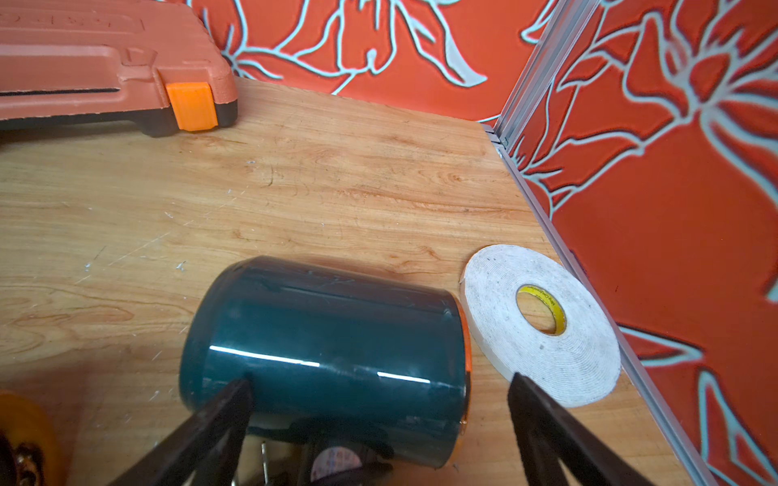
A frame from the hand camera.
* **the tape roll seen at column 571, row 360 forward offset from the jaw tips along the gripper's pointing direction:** 3.0 inches.
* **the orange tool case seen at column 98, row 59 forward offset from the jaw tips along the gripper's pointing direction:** 8.0 inches.
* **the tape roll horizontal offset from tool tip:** Right 5.3 inches.
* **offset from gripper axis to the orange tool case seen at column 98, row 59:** Left 9.5 inches; up 4.3 inches.
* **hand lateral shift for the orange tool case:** Left 9.5 inches.
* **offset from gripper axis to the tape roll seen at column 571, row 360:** Right 5.3 inches; down 2.9 inches.
